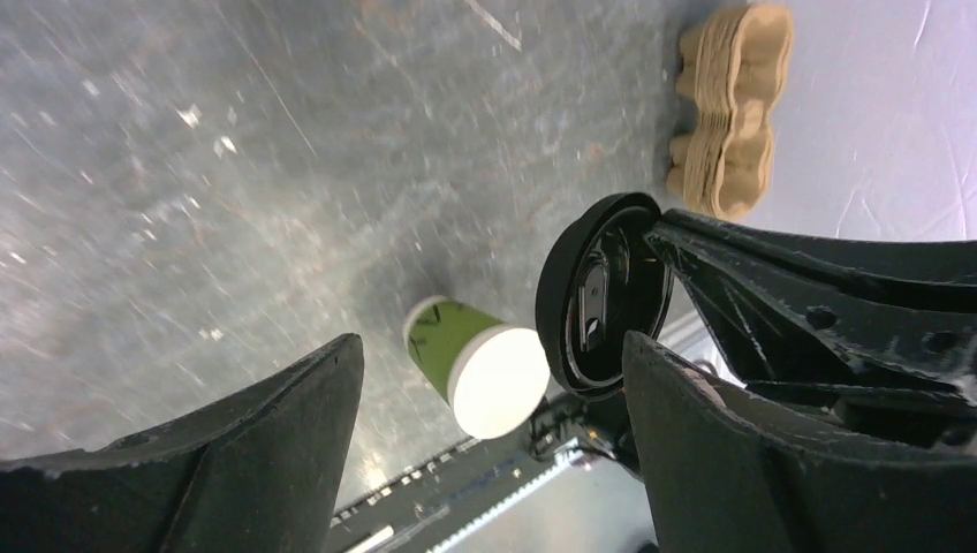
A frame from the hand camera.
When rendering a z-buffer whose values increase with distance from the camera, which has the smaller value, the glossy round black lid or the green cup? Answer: the glossy round black lid
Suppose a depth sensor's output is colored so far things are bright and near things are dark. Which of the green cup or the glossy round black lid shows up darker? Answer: the glossy round black lid
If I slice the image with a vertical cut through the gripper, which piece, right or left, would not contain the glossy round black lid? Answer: left
